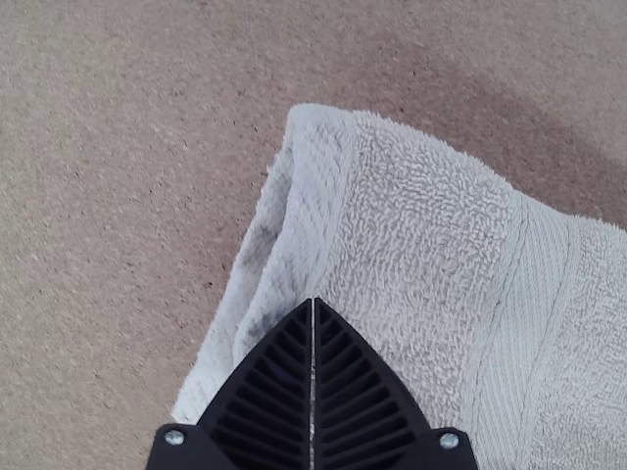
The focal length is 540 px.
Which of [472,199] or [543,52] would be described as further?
[543,52]

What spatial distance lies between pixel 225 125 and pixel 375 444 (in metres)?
0.11

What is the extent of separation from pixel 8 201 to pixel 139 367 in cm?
7.6

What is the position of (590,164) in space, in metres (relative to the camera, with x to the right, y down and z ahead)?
(0.104, -0.032, 0.182)

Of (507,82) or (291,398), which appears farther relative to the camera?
(507,82)

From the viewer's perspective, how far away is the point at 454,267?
16.1 cm

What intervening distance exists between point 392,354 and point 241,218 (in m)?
0.06

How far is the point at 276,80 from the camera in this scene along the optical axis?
17.2 centimetres

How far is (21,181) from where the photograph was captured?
16.1 centimetres

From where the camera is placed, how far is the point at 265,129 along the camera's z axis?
0.559 feet

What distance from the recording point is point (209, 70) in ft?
0.56

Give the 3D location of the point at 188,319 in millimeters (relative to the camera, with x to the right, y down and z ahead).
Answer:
(-41, 23, 164)

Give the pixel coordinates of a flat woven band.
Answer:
[525, 304]

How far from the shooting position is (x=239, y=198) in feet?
0.55

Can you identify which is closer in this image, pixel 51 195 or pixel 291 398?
pixel 291 398

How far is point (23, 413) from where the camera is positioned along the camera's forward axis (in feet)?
0.51

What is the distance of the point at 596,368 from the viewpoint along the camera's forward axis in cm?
16.9

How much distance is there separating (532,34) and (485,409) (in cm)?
14.2
